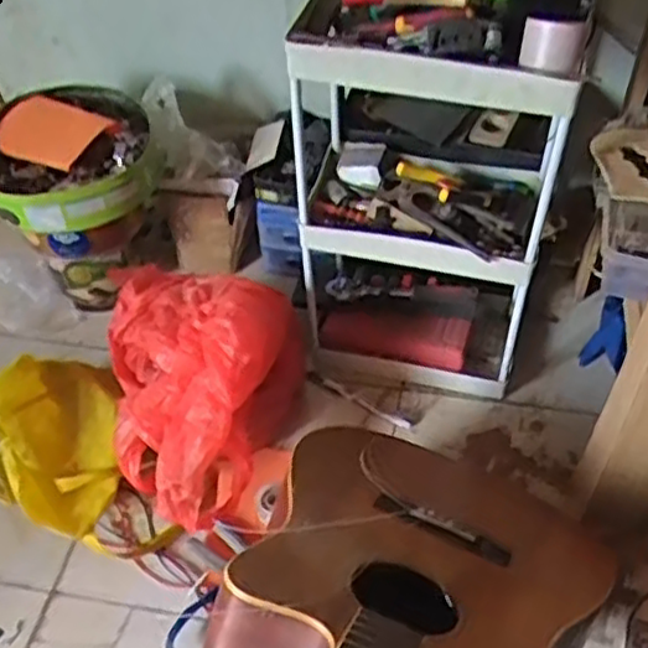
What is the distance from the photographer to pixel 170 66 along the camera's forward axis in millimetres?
1360

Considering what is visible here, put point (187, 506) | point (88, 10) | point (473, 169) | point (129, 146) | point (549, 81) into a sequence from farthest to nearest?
point (88, 10)
point (129, 146)
point (473, 169)
point (187, 506)
point (549, 81)

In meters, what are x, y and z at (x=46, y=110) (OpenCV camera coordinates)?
(-0.404, -0.310, 1.201)

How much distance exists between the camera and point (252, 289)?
105.4 cm

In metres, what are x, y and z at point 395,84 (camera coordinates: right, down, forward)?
(0.074, -0.247, 0.833)

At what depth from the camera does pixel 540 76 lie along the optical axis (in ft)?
2.613

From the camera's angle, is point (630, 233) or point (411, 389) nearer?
point (630, 233)

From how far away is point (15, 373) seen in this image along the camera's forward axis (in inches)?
41.53

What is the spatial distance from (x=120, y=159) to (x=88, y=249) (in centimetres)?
14.1

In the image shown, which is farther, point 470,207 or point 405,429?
point 405,429

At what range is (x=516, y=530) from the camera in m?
0.854

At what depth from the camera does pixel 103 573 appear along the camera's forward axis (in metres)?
1.048

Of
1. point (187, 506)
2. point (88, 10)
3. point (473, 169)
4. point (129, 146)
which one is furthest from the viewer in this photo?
point (88, 10)

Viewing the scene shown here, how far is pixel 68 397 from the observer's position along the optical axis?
3.645ft

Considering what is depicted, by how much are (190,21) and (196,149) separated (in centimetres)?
22.4

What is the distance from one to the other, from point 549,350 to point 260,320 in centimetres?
52.7

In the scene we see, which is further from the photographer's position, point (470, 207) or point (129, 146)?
point (129, 146)

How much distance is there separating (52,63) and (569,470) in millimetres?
1059

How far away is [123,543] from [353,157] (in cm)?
60.7

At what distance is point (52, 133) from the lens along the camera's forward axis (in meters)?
1.182

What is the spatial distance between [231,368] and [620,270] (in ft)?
1.546

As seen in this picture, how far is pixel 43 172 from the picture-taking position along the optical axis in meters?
1.167

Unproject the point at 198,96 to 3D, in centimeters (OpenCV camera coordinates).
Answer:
(-20.1, -36.7, 131.5)
